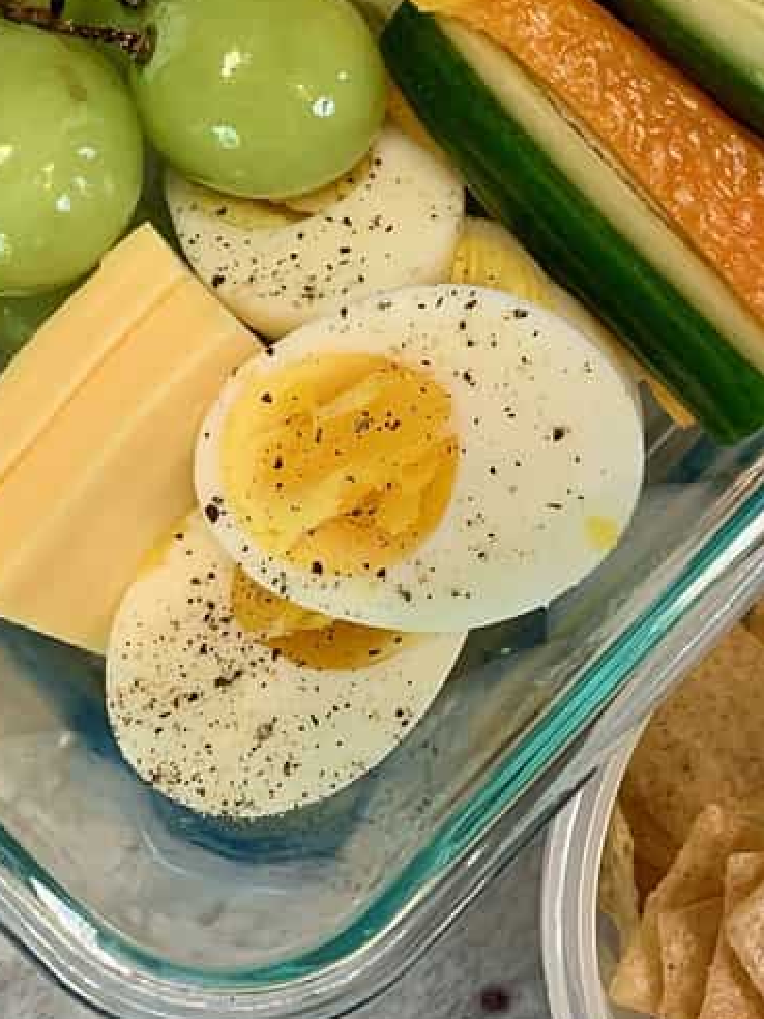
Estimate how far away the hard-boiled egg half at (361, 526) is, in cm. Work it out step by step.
Opposite edges: (194, 458), (646, 458)
Actual size ≈ 5.6 cm
Size in pixels = 646 − 194 = 452 px
Focal length ≈ 1910 px
Distance = focal length × actual size ÷ size in pixels = 1910 × 5.6 ÷ 452 = 23.7 cm
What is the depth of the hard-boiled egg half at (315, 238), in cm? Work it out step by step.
Opposite edges: (184, 259), (465, 197)
Actual size ≈ 3.7 cm
Size in pixels = √((465 − 184)² + (259 − 197)²) = 288 px
Distance = focal length × actual size ÷ size in pixels = 1910 × 3.7 ÷ 288 = 24.5 cm
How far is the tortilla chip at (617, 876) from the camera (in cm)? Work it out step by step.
Opposite edges: (612, 809), (624, 944)
Actual size ≈ 2.0 cm
Size in pixels = √((624 − 612)² + (944 − 809)²) = 136 px
Distance = focal length × actual size ÷ size in pixels = 1910 × 2.0 ÷ 136 = 28.1 cm
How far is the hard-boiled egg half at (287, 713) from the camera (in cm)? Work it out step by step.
Opposite edges: (120, 601), (413, 729)
Actual size ≈ 4.0 cm
Size in pixels = √((413 − 120)² + (729 − 601)²) = 320 px
Distance = focal length × actual size ÷ size in pixels = 1910 × 4.0 ÷ 320 = 23.9 cm
